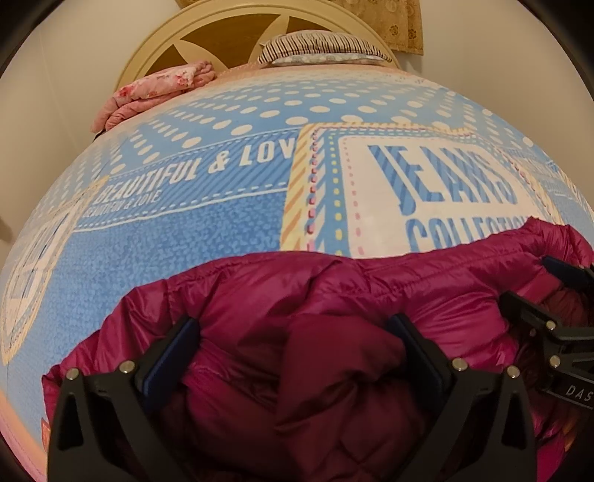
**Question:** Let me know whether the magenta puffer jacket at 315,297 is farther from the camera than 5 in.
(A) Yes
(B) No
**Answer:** (B) No

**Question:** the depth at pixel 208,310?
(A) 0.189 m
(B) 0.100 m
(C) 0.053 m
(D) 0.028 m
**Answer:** (B) 0.100 m

